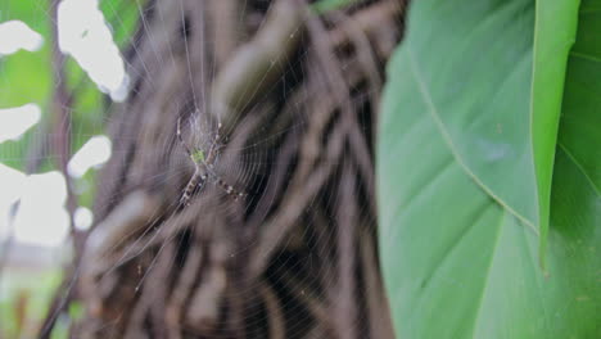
Query: Check the length of the spider at x=203, y=168.
[A] 1.8 centimeters [B] 3.7 centimeters
Result: B
